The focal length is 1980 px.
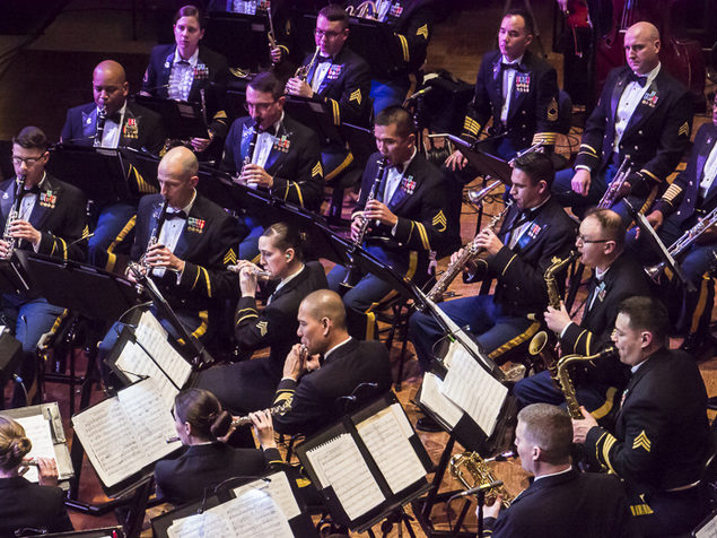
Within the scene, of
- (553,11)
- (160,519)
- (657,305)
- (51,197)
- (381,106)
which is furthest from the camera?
(553,11)

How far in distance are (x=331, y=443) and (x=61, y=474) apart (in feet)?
5.54

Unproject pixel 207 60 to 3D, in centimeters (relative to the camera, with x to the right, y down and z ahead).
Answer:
(-136, -187, 1776)

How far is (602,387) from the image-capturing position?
11.8 meters

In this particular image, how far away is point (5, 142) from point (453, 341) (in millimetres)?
5233

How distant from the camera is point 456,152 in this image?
16.2 m

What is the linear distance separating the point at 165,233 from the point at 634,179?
12.1 ft

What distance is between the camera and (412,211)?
14.2 meters

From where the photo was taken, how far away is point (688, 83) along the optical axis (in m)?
19.1

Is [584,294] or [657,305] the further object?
[584,294]

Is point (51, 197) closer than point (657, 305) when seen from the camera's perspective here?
No

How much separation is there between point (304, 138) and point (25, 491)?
6456 mm

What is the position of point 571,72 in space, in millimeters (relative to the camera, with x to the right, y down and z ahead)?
(2259, -2073, 21000)

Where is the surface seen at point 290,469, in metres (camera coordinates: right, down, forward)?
(-0.32, 0.95, 9.41)

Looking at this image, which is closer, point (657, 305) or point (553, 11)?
point (657, 305)

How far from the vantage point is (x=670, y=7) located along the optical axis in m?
18.7

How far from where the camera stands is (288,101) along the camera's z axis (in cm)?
1609

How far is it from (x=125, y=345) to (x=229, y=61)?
8.40 metres

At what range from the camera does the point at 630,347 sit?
10478 millimetres

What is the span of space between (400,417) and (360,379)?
32.5 inches

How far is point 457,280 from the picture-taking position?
1632cm

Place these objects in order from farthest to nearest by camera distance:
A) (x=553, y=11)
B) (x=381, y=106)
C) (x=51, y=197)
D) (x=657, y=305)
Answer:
(x=553, y=11) → (x=381, y=106) → (x=51, y=197) → (x=657, y=305)

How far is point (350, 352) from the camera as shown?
10.9 meters
